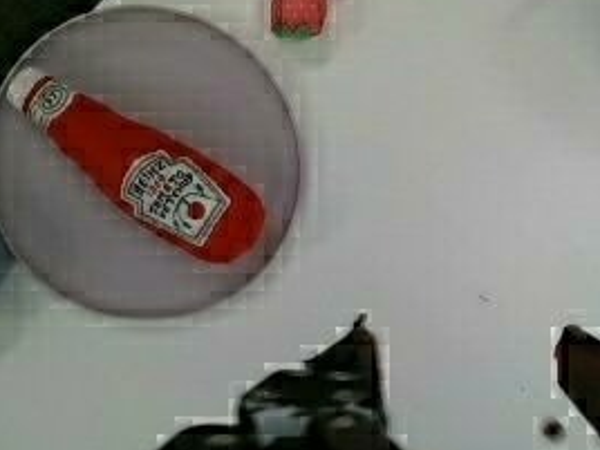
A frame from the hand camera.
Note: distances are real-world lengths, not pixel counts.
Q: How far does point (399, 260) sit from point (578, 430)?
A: It comes to 20.7 centimetres.
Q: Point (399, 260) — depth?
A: That's 58.0 centimetres.
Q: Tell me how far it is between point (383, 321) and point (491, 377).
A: My estimate is 10.2 centimetres.
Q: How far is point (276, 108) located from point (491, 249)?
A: About 21.6 centimetres apart.
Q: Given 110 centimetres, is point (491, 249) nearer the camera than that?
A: Yep.
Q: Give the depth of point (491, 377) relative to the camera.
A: 57.5 centimetres, roughly.
